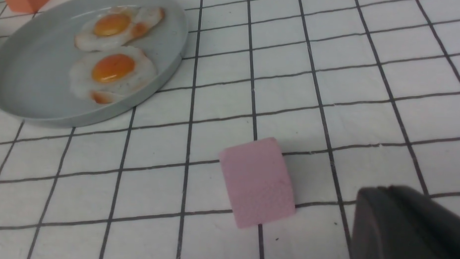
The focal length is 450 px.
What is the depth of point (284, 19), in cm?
41.1
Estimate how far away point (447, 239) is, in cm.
8.7
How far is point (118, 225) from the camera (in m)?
0.29
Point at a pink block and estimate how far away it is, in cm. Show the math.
Pixel: (258, 181)
Edge pixels: (248, 143), (268, 222)
Apparent size = sqrt((268 - 248)^2 + (222 - 143)^2) = 81 px
Actual size: about 4.8 cm
Distance from the camera = focal length * actual size / apparent size = 450 * 4.8 / 81 = 26.7 cm
